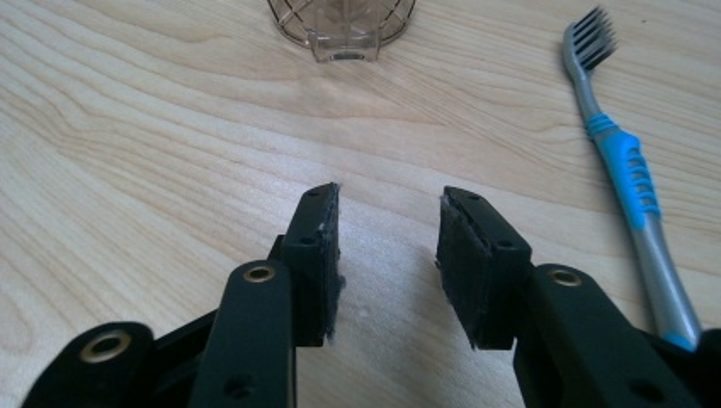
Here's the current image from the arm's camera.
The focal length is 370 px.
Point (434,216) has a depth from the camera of 12.2 centimetres.
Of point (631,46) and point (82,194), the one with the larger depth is point (631,46).
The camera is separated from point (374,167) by 13.2 centimetres.
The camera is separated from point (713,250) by 11.8 centimetres.
